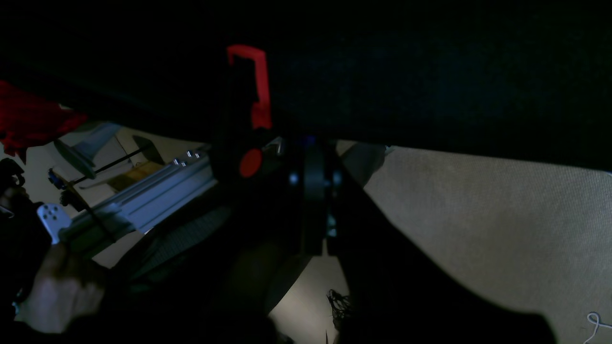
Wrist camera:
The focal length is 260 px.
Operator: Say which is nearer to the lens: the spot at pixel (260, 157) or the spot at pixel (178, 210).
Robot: the spot at pixel (260, 157)
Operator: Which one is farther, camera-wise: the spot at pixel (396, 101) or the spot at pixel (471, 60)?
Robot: the spot at pixel (396, 101)
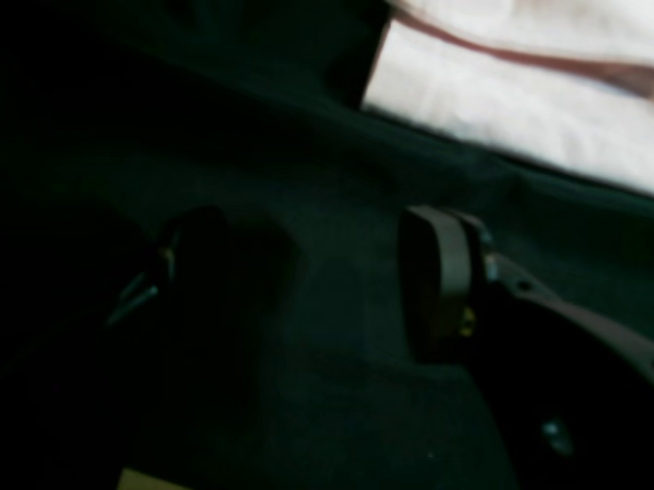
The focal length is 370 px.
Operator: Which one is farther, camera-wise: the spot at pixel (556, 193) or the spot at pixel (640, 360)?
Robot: the spot at pixel (556, 193)
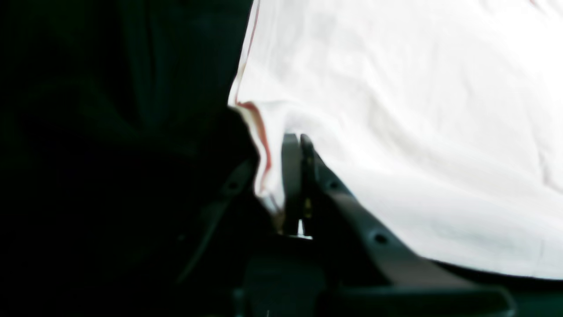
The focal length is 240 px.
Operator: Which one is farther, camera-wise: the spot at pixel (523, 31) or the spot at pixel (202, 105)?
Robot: the spot at pixel (523, 31)
